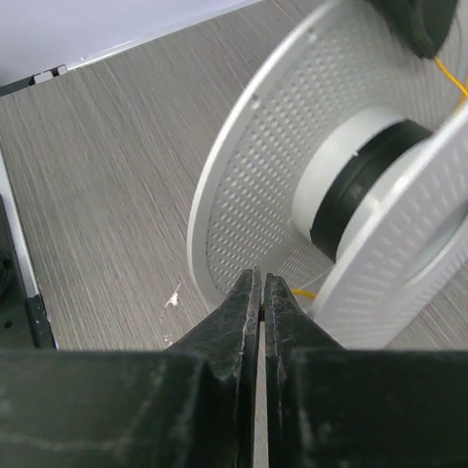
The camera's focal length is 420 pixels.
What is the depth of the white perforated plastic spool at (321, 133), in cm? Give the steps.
Real span ≈ 13.4 cm
Endpoints: (200, 291), (396, 38)
Span in the image = √((396 − 200)² + (291 − 38)²) = 320 px
Distance from the camera = focal length × real span ÷ span in the image = 420 × 13.4 ÷ 320 = 17.6 cm
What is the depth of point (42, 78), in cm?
51.2
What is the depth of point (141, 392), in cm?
3.2
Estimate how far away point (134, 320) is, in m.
0.344
